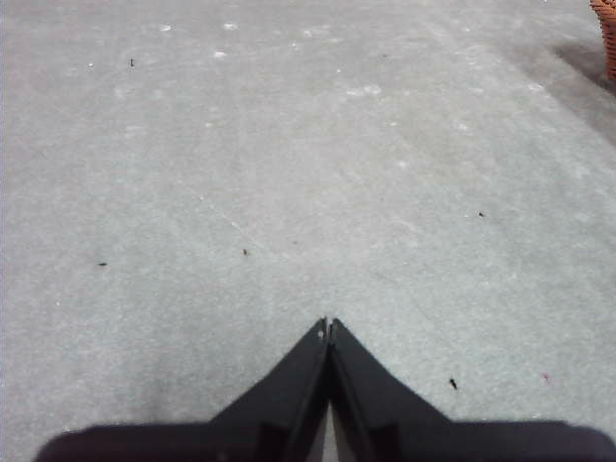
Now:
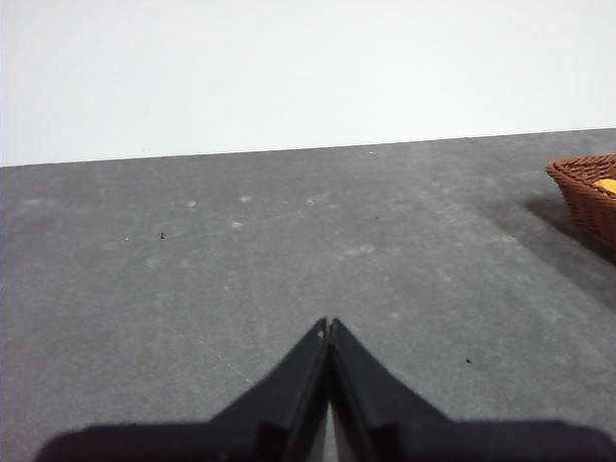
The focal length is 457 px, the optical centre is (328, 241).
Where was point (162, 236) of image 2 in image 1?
[132, 63]
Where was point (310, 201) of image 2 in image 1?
[307, 32]
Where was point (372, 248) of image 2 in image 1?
[378, 90]
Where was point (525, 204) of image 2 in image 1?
[556, 49]
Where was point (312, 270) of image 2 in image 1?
[308, 111]
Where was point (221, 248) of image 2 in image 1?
[202, 80]
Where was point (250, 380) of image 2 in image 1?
[236, 226]
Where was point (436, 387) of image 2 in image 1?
[444, 240]
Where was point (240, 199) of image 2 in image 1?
[224, 25]
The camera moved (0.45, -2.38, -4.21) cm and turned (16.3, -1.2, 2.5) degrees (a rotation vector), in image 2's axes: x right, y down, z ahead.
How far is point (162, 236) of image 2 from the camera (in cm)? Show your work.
Match in image 1: (132, 63)
Lens distortion: small
Without the rotation = (132, 63) rotated by (-16.3, 1.2, -2.5) degrees = (151, 210)
Shift in y = 210 - 236 = -26 px
Pixels from centre = 210 - 241 = -31 px
Depth = (focal length * move down - pixels from centre * move ahead) / shift = (457 * (-2.38) - (-31) * (-4.21)) / (-26) = (-1087.66 - 130.51) / (-26) = -1218.17 / (-26) = 46.9 cm
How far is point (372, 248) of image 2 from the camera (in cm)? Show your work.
Match in image 1: (378, 90)
Lens distortion: small
Without the rotation = (378, 90) rotated by (-16.3, 1.2, -2.5) degrees = (381, 223)
Shift in y = 223 - 248 = -25 px
Pixels from centre = 223 - 241 = -18 px
Depth = (focal length * move down - pixels from centre * move ahead) / shift = (457 * (-2.38) - (-18) * (-4.21)) / (-25) = (-1087.66 - 75.78) / (-25) = -1163.44 / (-25) = 46.5 cm
